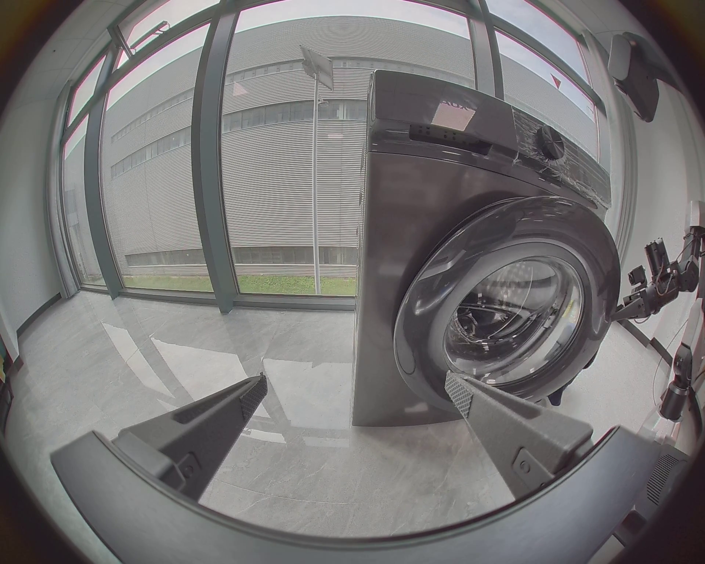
Question: Of the spot at [281, 225] and the spot at [212, 370], is the latter farther from the camera? Answer yes or no.
Answer: No.

Question: If you measured straight from the spot at [323, 406] to the spot at [332, 164] with a ruler, what would you get? Give it in millimeters.
Answer: 1053

Question: What is the distance between the camera and the spot at [294, 141]? Give it in millimeters.
Answer: 800

Question: Please tell me the depth of the spot at [203, 185] as seen from the camera. Give it in millimeters.
Answer: 744

Question: Who is nearer to the camera, the spot at [323, 406] or the spot at [250, 165]?
Answer: spot at [323, 406]

